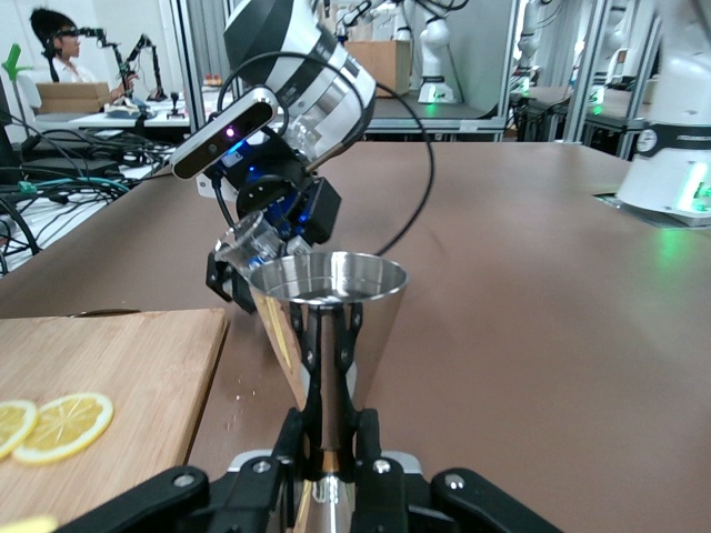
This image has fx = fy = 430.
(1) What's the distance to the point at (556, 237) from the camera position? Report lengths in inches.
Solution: 26.0 in.
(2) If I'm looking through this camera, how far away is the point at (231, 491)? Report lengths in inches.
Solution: 4.2 in.
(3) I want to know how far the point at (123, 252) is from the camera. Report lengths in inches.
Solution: 23.7 in.
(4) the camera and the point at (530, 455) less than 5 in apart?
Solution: No.
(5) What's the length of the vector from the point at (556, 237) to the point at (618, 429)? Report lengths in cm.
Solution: 39.9 cm.
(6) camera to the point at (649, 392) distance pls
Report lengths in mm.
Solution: 353 mm.
